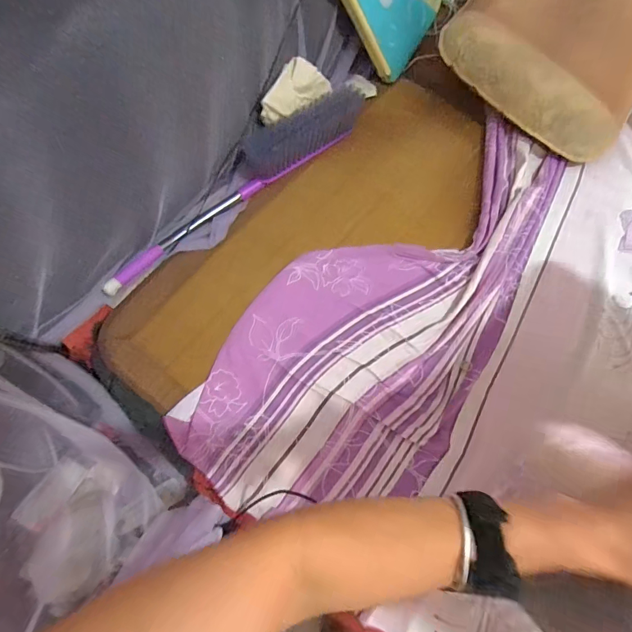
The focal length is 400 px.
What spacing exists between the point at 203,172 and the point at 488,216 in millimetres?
568

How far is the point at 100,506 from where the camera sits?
823 millimetres

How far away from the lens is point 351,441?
71.5 centimetres

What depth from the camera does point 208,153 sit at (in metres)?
0.754

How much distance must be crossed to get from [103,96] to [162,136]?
0.353 feet

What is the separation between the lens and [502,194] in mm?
816

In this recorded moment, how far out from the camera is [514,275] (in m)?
0.785

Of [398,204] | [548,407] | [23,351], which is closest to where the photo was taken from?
[23,351]

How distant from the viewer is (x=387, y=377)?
2.448 feet

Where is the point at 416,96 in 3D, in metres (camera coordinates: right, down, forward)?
(0.234, -0.511, 0.933)

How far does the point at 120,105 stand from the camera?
0.611 m

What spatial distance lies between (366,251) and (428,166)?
0.804ft

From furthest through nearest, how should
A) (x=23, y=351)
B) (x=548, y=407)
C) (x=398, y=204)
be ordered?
(x=398, y=204), (x=548, y=407), (x=23, y=351)

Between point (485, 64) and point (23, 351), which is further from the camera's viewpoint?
point (485, 64)

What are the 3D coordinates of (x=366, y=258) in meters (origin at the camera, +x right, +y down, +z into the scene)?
(0.102, -0.115, 0.803)

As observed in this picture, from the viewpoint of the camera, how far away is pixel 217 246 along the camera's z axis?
0.778m

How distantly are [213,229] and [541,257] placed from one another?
65.4 centimetres

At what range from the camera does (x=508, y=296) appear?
2.554ft

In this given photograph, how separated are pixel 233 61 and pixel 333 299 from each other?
1.513 feet

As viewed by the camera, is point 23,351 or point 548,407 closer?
point 23,351

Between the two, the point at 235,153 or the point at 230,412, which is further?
the point at 235,153

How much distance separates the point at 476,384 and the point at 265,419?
0.394 m

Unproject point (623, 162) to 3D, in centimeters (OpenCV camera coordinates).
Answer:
(64.5, -32.3, 84.1)
